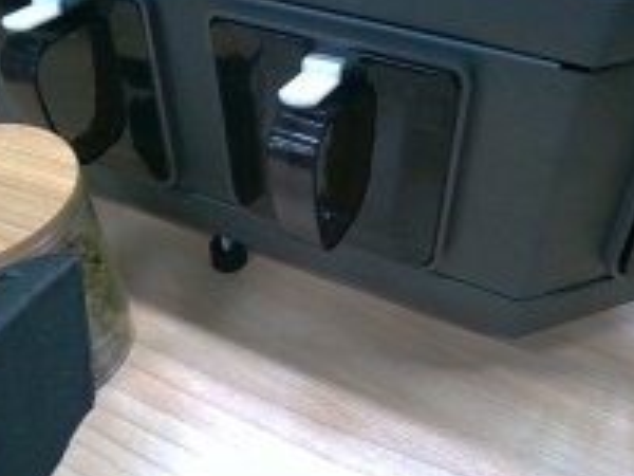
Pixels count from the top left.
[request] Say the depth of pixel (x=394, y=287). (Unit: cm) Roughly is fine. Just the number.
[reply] 26
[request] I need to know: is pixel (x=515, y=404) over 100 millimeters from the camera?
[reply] Yes
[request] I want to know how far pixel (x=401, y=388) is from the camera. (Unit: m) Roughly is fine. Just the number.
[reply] 0.26
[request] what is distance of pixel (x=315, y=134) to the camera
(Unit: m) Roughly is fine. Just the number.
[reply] 0.20
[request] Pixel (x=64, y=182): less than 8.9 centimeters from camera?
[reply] No
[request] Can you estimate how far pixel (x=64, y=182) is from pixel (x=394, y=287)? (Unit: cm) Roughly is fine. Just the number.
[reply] 12
